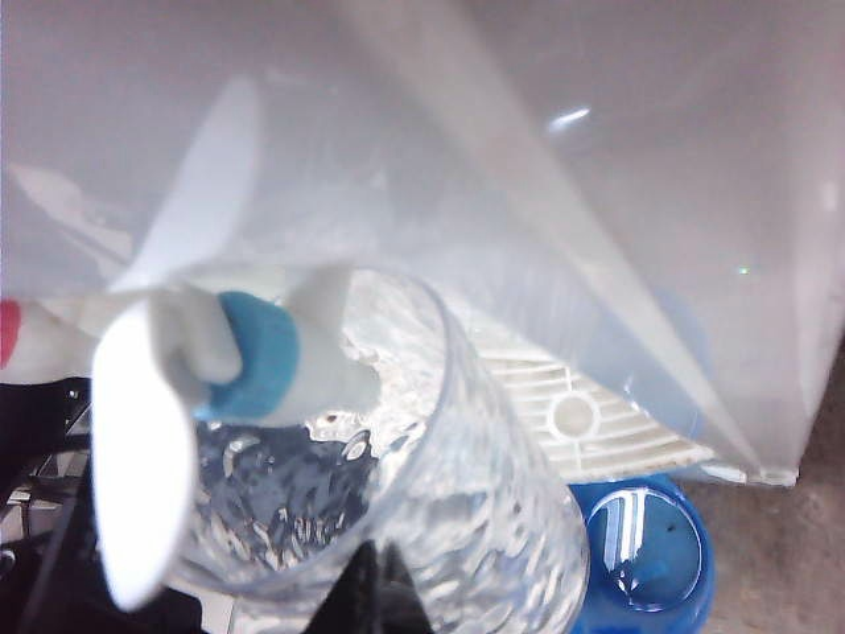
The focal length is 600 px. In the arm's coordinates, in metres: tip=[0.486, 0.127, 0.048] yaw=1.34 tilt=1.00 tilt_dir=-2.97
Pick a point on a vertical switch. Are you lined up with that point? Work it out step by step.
Vertical switch: at (139, 462)
Going straight down, the gripper lands at: (516, 544)
Error right in the image ~ -0.014 m
Error up in the image ~ 0.010 m
Image right, in the arm's axes = (cos(yaw), sin(yaw)) = (cos(1.34), sin(1.34)) = (0.229, 0.973)
Image up, in the arm's axes = (-sin(yaw), cos(yaw)) = (-0.973, 0.229)
Move = error right * image right + error up * image up = -0.014 * (0.229, 0.973) + 0.010 * (-0.973, 0.229) = (-0.013, -0.011) m
Goal = tip + move = (0.486, 0.127) + (-0.013, -0.011) = (0.473, 0.116) m
Distance to move = sqrt((-0.013)**2 + (-0.011)**2) = 0.017 m
Lined up (within 0.02 m)? 0.017 < 0.02, so yes
